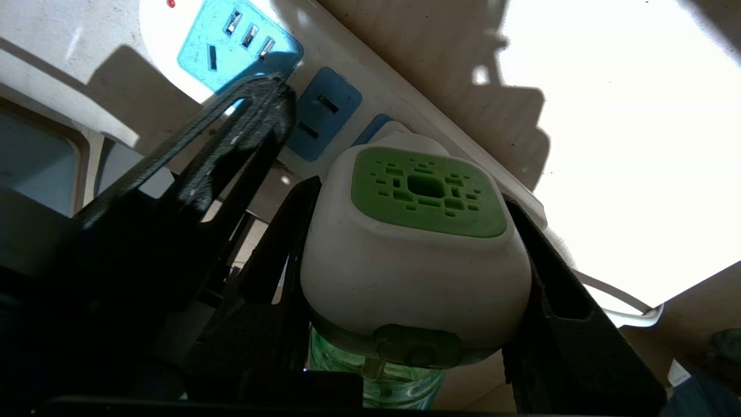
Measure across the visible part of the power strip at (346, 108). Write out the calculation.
Physical size: about 5.4 cm
Edge pixels: (298, 175), (382, 60)
Apparent size = sqrt((382 - 298)^2 + (175 - 60)^2) = 142 px
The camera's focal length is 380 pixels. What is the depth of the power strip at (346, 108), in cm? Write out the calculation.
Depth = focal length * physical size / apparent size = 380 * 5.4 / 142 = 14.5 cm
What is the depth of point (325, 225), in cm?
7.9
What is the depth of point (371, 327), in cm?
7.6
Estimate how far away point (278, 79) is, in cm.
12.8
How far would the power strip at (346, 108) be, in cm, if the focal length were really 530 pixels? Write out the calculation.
Depth = focal length * physical size / apparent size = 530 * 5.4 / 142 = 20.2 cm
